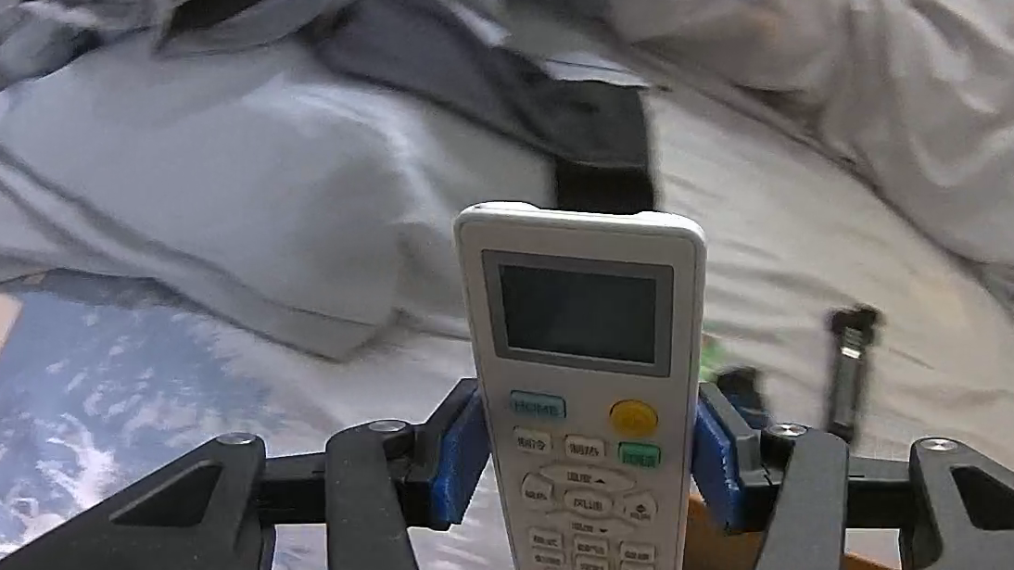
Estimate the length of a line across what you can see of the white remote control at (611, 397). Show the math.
Real span ≈ 3.8 cm
Opposite edges: (482, 394), (694, 400)
Span in the image = sqrt((694 - 482)^2 + (400 - 394)^2) = 212 px
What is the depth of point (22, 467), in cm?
23.2
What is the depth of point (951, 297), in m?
0.753
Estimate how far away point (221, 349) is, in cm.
33.1
